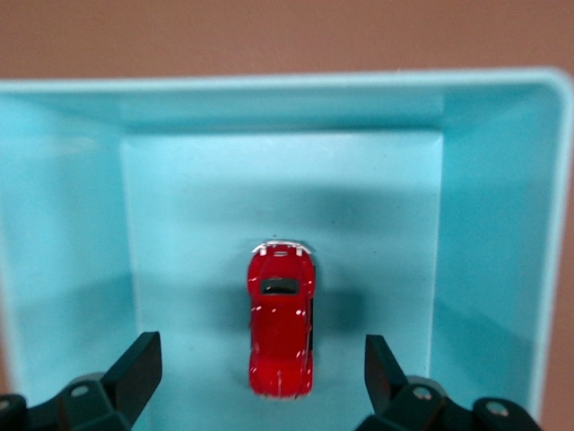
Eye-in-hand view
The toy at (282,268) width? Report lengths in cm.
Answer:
Looks like 3.9 centimetres.
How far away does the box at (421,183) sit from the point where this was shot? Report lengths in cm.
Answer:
That's 23.8 centimetres.
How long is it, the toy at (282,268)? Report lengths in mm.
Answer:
101 millimetres.
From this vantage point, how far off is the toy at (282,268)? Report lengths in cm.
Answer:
Approximately 21.9 centimetres.
